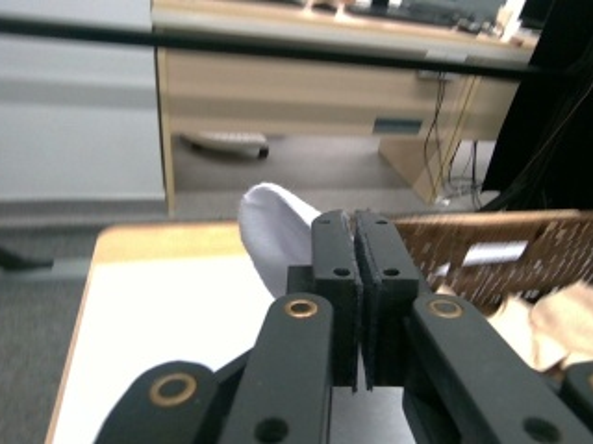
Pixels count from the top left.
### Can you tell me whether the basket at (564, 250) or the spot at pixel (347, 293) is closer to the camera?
spot at pixel (347, 293)

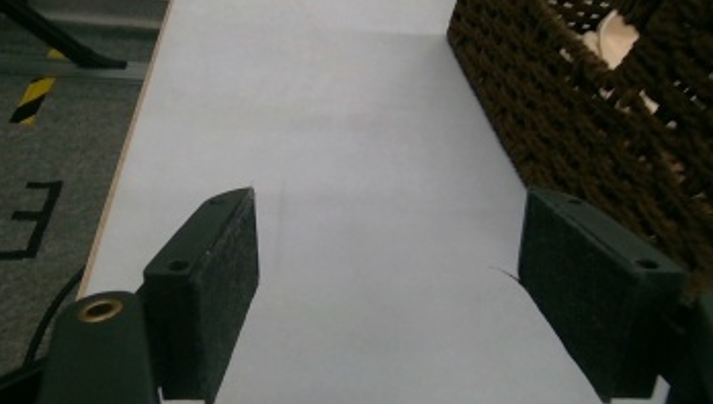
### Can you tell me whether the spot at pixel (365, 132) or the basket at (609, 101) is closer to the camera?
basket at (609, 101)

